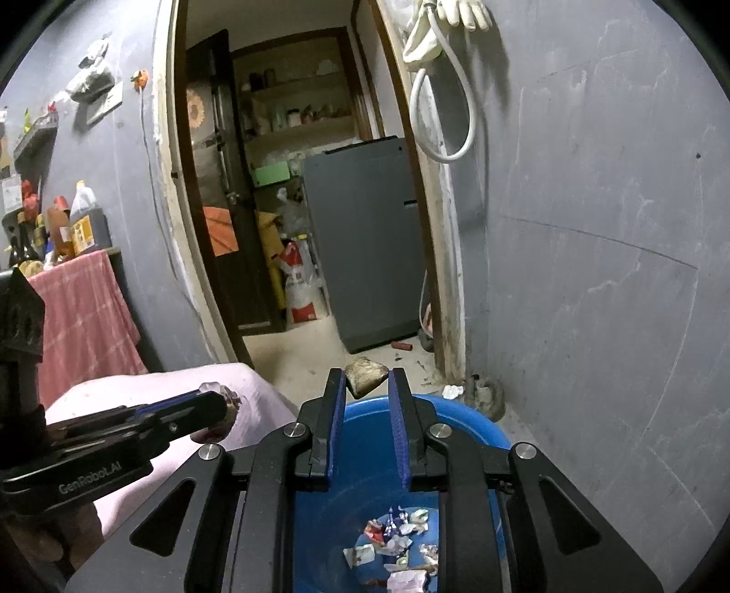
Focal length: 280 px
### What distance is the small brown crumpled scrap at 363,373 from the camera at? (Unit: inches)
5.1 inches

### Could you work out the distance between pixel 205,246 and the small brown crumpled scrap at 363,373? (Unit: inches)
31.6 inches

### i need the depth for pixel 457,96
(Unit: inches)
22.8 inches

